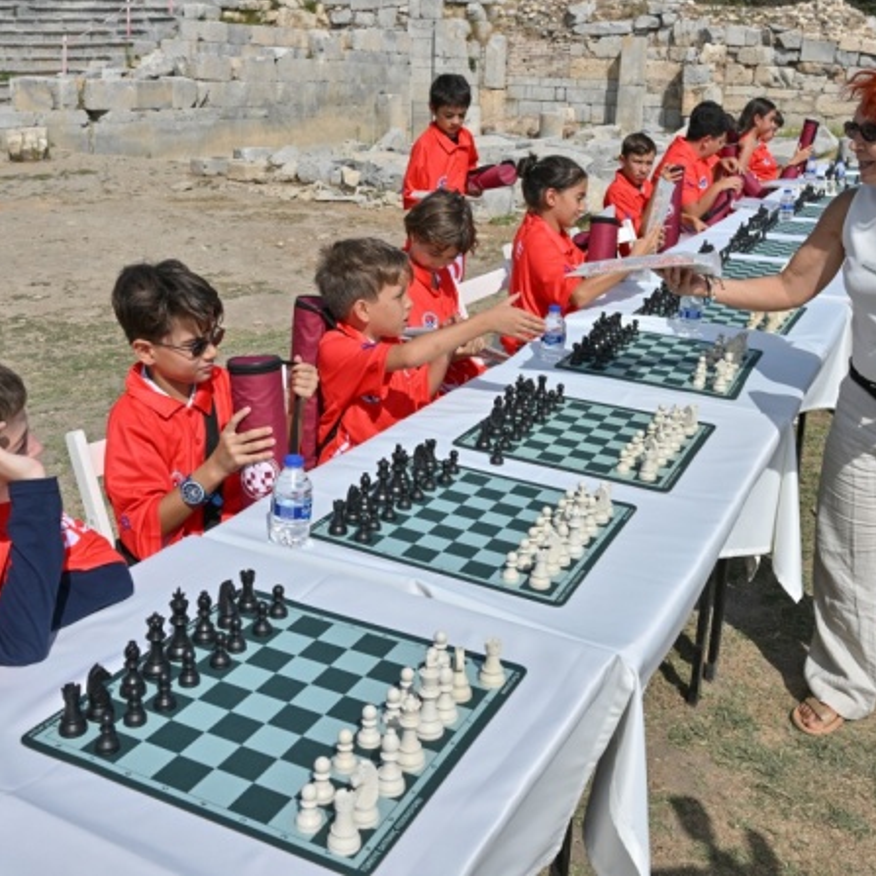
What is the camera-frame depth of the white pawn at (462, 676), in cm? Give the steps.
Opposite edges: (457, 646), (464, 704)
Actual size parallel to the image plane: about 11.0 cm
Size in the image = sqrt((464 - 457)^2 + (704 - 646)^2) = 58 px
Focal length: about 1020 px
Depth = focal length * actual size / size in the image = 1020 * 11.0 / 58 = 193.4 cm
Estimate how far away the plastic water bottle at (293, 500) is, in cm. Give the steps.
Opposite edges: (294, 453), (287, 546)
Actual size parallel to the image plane: about 23.6 cm
Size in the image = sqrt((294 - 287)^2 + (546 - 453)^2) = 93 px
Depth = focal length * actual size / size in the image = 1020 * 23.6 / 93 = 258.8 cm
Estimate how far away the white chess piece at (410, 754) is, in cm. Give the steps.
Opposite edges: (412, 729), (412, 774)
Actual size parallel to the image plane: about 7.8 cm
Size in the image = 774 - 729 = 45 px
Depth = focal length * actual size / size in the image = 1020 * 7.8 / 45 = 176.8 cm
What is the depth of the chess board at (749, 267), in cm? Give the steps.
Opposite edges: (721, 265), (779, 272)
Actual size parallel to the image plane: about 32.3 cm
Size in the image = sqrt((779 - 721)^2 + (272 - 265)^2) = 58 px
Depth = focal length * actual size / size in the image = 1020 * 32.3 / 58 = 568.0 cm
